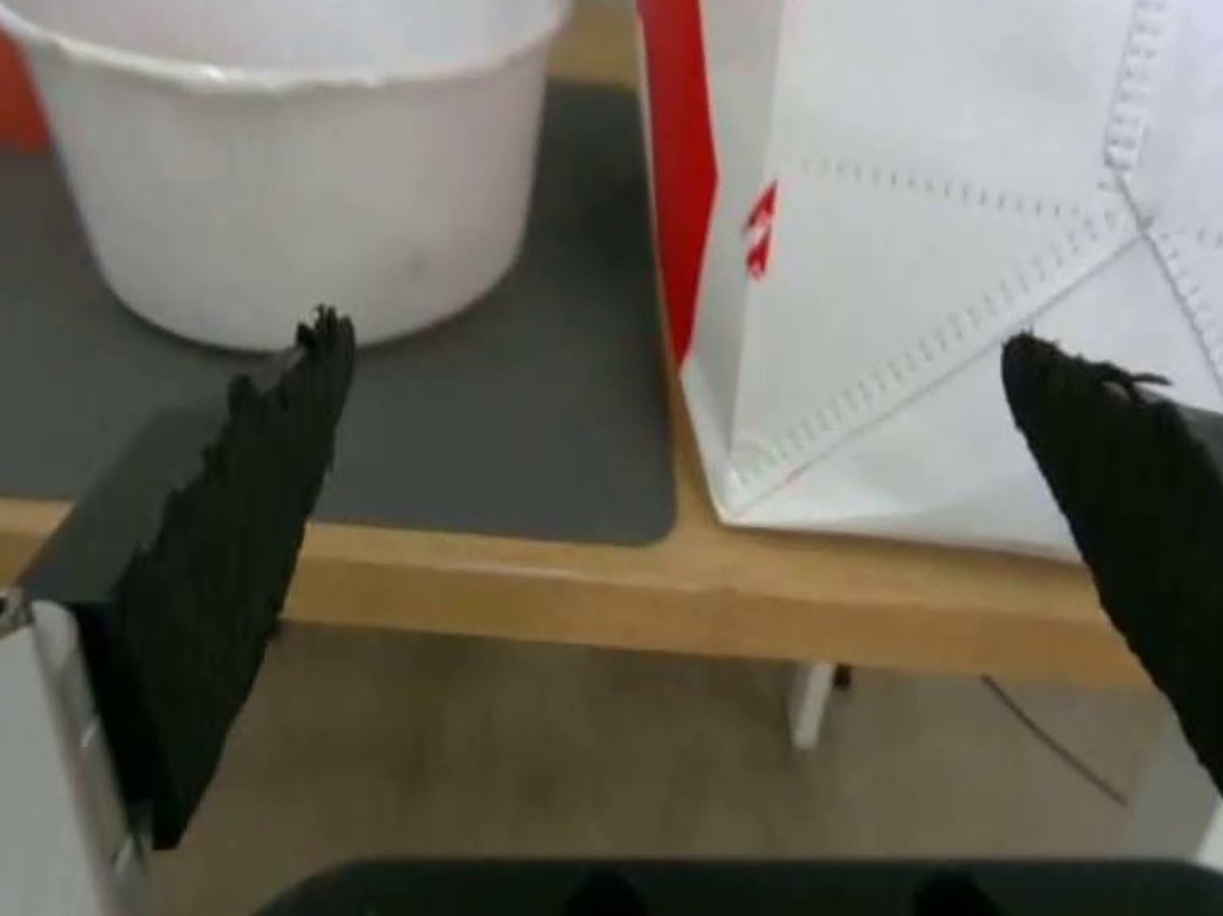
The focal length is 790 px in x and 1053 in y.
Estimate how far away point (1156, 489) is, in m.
0.091
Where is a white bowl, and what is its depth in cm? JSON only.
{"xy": [275, 113], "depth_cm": 25.2}
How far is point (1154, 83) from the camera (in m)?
0.205
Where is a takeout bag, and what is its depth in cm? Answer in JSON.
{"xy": [1001, 137], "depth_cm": 21.5}
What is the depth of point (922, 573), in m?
0.263
